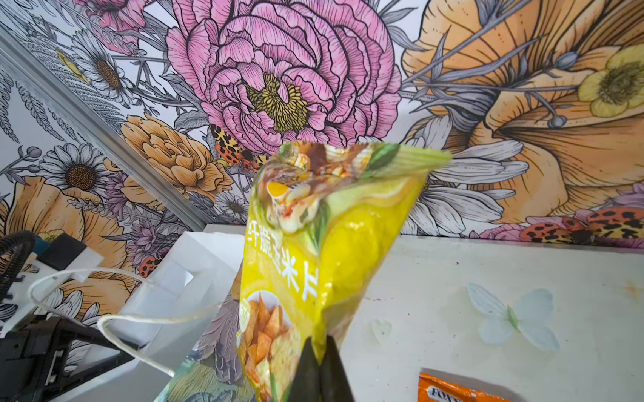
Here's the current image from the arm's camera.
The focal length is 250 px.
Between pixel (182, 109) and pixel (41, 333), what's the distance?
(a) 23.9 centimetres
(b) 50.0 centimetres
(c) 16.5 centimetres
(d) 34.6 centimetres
d

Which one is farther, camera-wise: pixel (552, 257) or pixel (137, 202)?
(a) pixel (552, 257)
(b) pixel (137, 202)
b

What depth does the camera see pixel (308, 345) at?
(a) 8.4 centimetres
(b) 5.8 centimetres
a

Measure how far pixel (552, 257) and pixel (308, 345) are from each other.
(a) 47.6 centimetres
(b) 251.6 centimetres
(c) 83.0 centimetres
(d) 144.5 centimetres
a

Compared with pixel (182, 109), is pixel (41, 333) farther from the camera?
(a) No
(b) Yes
a

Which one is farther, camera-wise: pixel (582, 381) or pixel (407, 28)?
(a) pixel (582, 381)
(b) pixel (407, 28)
a

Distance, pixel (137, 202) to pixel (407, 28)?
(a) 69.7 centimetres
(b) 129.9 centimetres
a

